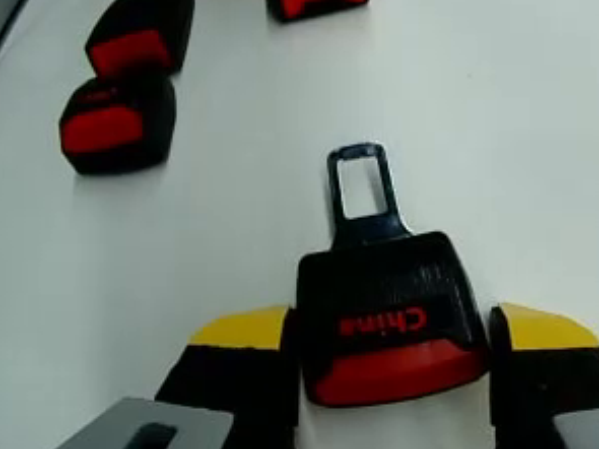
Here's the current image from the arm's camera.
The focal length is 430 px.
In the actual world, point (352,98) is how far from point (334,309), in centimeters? Just about 10.0 centimeters.
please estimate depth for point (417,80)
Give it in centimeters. Roughly 17.3 centimeters.
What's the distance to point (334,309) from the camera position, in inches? 4.5 inches.
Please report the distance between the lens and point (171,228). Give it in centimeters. Looks like 16.9 centimeters.
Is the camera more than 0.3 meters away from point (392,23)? No
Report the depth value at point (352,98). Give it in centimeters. About 17.7 centimeters.
